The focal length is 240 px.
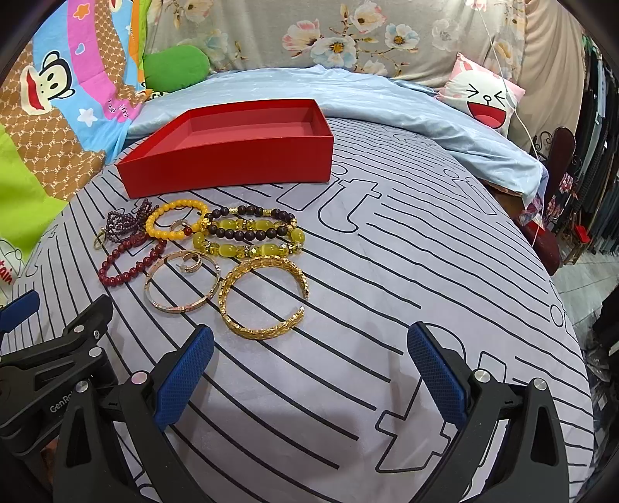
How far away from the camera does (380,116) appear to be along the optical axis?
0.41m

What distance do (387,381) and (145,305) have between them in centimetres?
16.4

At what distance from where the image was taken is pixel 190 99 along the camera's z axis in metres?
0.48

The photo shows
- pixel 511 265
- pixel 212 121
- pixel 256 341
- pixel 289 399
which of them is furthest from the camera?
pixel 212 121

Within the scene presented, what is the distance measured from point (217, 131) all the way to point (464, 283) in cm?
42.9

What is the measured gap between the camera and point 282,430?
9.6cm

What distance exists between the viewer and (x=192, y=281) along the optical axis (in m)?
0.16

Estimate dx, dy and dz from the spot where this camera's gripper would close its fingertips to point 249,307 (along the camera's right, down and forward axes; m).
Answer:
(-0.039, -0.007, 0.016)

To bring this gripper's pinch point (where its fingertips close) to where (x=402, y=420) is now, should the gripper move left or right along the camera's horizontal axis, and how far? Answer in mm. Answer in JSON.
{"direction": "right", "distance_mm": 47}

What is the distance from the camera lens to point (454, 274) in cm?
16.5

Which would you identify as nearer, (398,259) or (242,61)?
(398,259)

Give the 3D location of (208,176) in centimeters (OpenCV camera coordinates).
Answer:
(-10.4, -8.6, 21.8)

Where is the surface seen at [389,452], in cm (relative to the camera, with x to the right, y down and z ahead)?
(3.9, 9.6, 8.6)

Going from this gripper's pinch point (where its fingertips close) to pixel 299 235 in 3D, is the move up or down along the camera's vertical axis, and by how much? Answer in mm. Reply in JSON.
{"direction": "up", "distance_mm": 55}

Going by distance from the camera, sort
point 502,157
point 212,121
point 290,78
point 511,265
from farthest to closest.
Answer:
point 290,78 → point 502,157 → point 212,121 → point 511,265

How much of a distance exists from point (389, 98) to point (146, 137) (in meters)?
0.65

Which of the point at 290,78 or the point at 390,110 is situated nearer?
the point at 390,110

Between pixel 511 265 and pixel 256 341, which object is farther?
pixel 511 265

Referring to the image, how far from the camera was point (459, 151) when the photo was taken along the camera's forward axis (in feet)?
1.44

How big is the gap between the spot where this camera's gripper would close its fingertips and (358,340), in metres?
0.03

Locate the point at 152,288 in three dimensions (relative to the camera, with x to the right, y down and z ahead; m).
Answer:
(-0.117, 0.020, 0.149)

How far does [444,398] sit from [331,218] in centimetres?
16.4

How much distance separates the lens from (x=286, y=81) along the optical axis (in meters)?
0.66

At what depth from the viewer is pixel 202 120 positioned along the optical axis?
1.180ft

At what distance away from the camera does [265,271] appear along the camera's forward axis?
164 mm

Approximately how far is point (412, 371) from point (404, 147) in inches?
13.75

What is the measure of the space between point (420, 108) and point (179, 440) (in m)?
0.78
